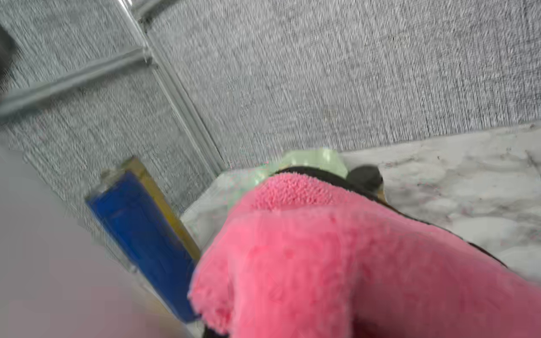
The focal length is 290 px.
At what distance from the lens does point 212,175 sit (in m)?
0.89

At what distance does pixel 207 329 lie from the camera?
7.7cm

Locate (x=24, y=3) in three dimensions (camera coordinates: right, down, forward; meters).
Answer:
(-0.500, -0.317, 0.593)

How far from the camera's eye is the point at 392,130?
0.59 meters

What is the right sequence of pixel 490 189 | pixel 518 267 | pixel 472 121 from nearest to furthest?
pixel 518 267 → pixel 490 189 → pixel 472 121

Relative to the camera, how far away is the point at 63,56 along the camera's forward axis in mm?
639

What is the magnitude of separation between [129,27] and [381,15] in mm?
622

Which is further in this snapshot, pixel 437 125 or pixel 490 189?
pixel 437 125

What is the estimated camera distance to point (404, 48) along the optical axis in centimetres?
49.8

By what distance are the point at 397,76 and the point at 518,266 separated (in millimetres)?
358

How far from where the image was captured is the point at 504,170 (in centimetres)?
38.5

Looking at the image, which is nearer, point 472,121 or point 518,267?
point 518,267

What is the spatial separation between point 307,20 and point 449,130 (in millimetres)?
346

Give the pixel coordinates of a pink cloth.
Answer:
[373,281]

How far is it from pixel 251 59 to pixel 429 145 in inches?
17.15

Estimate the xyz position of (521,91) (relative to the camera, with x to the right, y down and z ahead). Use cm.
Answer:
(41.0, -11.8, 43.8)

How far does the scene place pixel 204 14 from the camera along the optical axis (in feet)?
2.27

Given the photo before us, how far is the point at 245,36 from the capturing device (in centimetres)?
66.1
